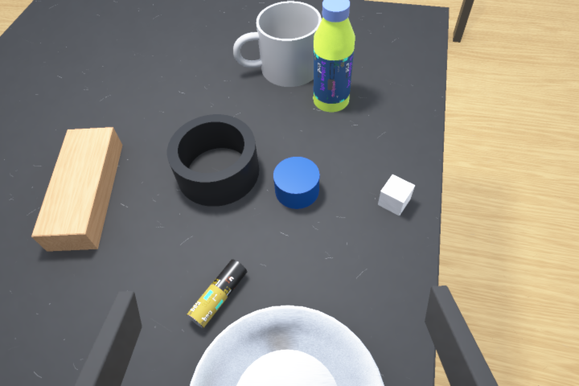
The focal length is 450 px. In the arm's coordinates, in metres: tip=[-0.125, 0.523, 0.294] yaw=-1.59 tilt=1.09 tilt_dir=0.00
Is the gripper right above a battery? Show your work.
Battery: at (217, 293)
Going straight down, the gripper lands: below the picture
Error right in the picture ≈ -0.074 m
Error up in the picture ≈ 0.111 m
Picture right, in the arm's axes = (cos(yaw), sin(yaw)) = (cos(-1.59), sin(-1.59)) = (-0.019, -1.000)
Picture up, in the arm's axes = (-sin(yaw), cos(yaw)) = (1.000, -0.019)
Move = error right × picture right + error up × picture up = -0.074 × (-0.019, -1.000) + 0.111 × (1.000, -0.019) = (0.112, 0.072) m
Target = tip + move = (-0.125, 0.523) + (0.112, 0.072) = (-0.013, 0.595) m
Length of the move = √(0.112² + 0.072²) = 0.133 m
Lined up (within 0.02 m)? 0.133 ≥ 0.02, so no
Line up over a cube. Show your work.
Cube: at (396, 195)
Going straight down, the gripper lands: below the picture
Error right in the picture ≈ 0.113 m
Error up in the picture ≈ 0.212 m
Picture right, in the arm's axes = (cos(yaw), sin(yaw)) = (cos(-1.59), sin(-1.59)) = (-0.019, -1.000)
Picture up, in the arm's axes = (-sin(yaw), cos(yaw)) = (1.000, -0.019)
Move = error right × picture right + error up × picture up = 0.113 × (-0.019, -1.000) + 0.212 × (1.000, -0.019) = (0.210, -0.117) m
Target = tip + move = (-0.125, 0.523) + (0.210, -0.117) = (0.085, 0.406) m
Length of the move = √(0.210² + (-0.117)²) = 0.240 m
Already lined up (within 0.02 m)? 0.240 ≥ 0.02, so no
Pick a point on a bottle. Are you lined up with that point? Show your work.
Bottle: at (333, 57)
Going straight down, the gripper lands: below the picture
Error right in the picture ≈ 0.056 m
Error up in the picture ≈ 0.367 m
Picture right, in the arm's axes = (cos(yaw), sin(yaw)) = (cos(-1.59), sin(-1.59)) = (-0.019, -1.000)
Picture up, in the arm's axes = (-sin(yaw), cos(yaw)) = (1.000, -0.019)
Move = error right × picture right + error up × picture up = 0.056 × (-0.019, -1.000) + 0.367 × (1.000, -0.019) = (0.366, -0.063) m
Target = tip + move = (-0.125, 0.523) + (0.366, -0.063) = (0.241, 0.460) m
Length of the move = √(0.366² + (-0.063)²) = 0.371 m
Lined up (within 0.02 m)? 0.371 ≥ 0.02, so no
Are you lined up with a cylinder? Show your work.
Cylinder: at (297, 182)
Going straight down, the gripper lands: below the picture
Error right in the picture ≈ 0.008 m
Error up in the picture ≈ 0.231 m
Picture right, in the arm's axes = (cos(yaw), sin(yaw)) = (cos(-1.59), sin(-1.59)) = (-0.019, -1.000)
Picture up, in the arm's axes = (-sin(yaw), cos(yaw)) = (1.000, -0.019)
Move = error right × picture right + error up × picture up = 0.008 × (-0.019, -1.000) + 0.231 × (1.000, -0.019) = (0.231, -0.012) m
Target = tip + move = (-0.125, 0.523) + (0.231, -0.012) = (0.106, 0.511) m
Length of the move = √(0.231² + (-0.012)²) = 0.231 m
Lined up (within 0.02 m)? 0.231 ≥ 0.02, so no
